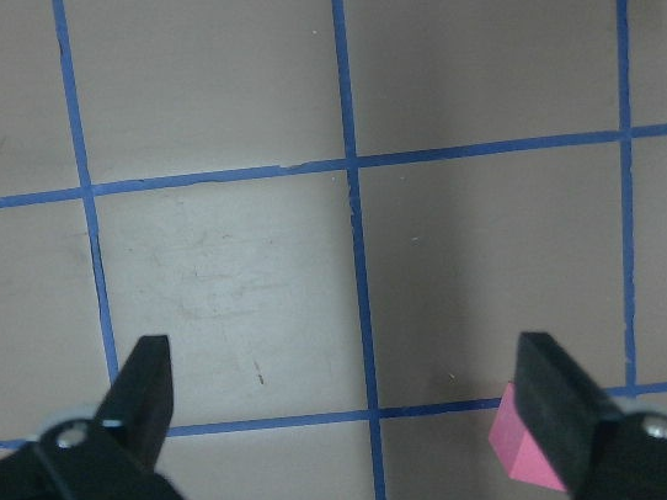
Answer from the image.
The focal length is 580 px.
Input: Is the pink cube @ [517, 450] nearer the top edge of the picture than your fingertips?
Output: no
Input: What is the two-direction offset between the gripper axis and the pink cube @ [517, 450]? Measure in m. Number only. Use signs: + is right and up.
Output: 0.164, -0.231
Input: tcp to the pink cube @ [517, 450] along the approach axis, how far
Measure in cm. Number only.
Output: 28.7
